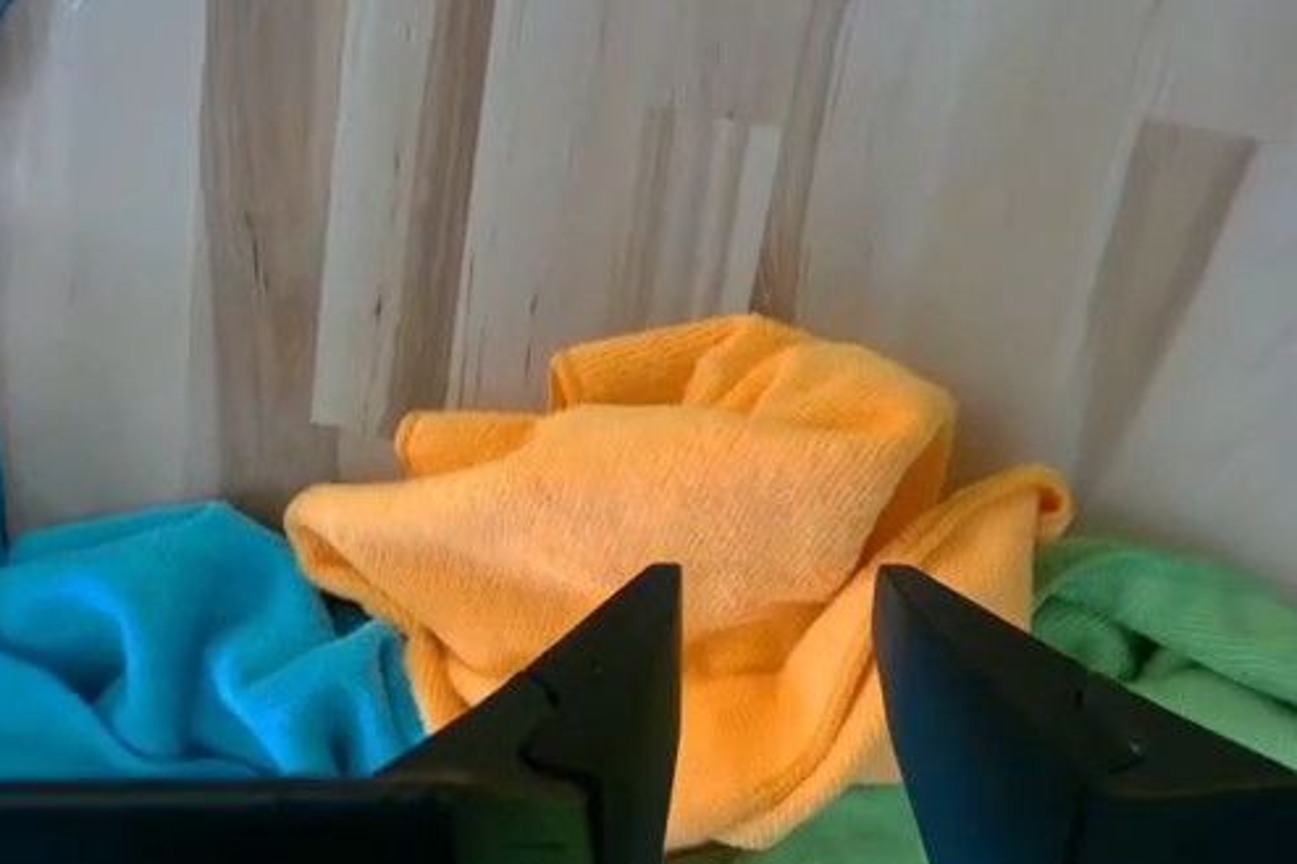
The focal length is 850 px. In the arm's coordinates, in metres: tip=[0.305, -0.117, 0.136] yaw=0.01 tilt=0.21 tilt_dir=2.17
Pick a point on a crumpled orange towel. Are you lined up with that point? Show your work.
Crumpled orange towel: pixel (683, 544)
Spot straight below the gripper: (805, 481)
Gap right in the picture: about -0.029 m
Gap up in the picture: about -0.019 m
Picture right, in the arm's axes = (cos(yaw), sin(yaw)) = (cos(0.01), sin(0.01)) = (1.000, 0.010)
Picture up, in the arm's axes = (-sin(yaw), cos(yaw)) = (-0.010, 1.000)
Move = gap right * picture right + gap up * picture up = -0.029 * (1.000, 0.010) + (-0.019) * (-0.010, 1.000) = (-0.029, -0.019) m
New position = tip + move = (0.305, -0.117) + (-0.029, -0.019) = (0.276, -0.136) m
Length of the move = sqrt((-0.029)^2 + (-0.019)^2) = 0.035 m
Lined up (within 0.02 m)? 0.035 >= 0.02, so no
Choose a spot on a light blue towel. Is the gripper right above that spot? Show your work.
Light blue towel: pixel (106, 636)
Spot straight below the gripper: (805, 481)
Gap right in the picture: about -0.217 m
Gap up in the picture: about -0.062 m
Picture right, in the arm's axes = (cos(yaw), sin(yaw)) = (cos(0.01), sin(0.01)) = (1.000, 0.010)
Picture up, in the arm's axes = (-sin(yaw), cos(yaw)) = (-0.010, 1.000)
Move = gap right * picture right + gap up * picture up = -0.217 * (1.000, 0.010) + (-0.062) * (-0.010, 1.000) = (-0.216, -0.064) m
New position = tip + move = (0.305, -0.117) + (-0.216, -0.064) = (0.089, -0.181) m
Length of the move = sqrt((-0.216)^2 + (-0.064)^2) = 0.225 m
Lined up (within 0.02 m)? 0.225 >= 0.02, so no
